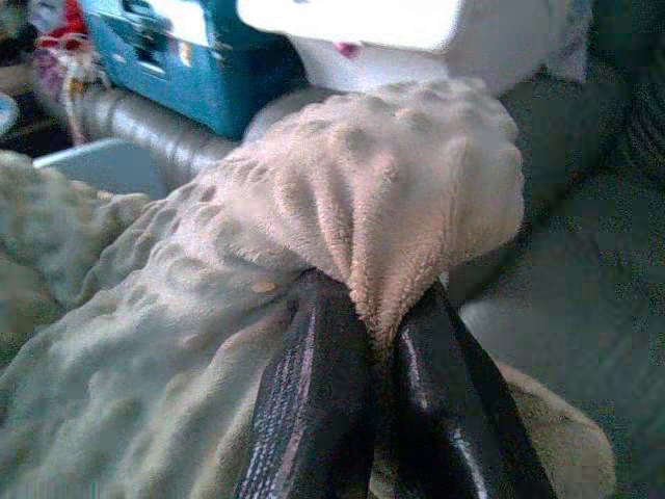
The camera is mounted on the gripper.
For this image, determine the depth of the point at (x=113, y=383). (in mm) 114 mm
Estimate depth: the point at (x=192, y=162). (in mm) 855 mm
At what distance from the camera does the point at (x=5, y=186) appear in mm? 195 mm
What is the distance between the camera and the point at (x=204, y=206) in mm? 135 mm
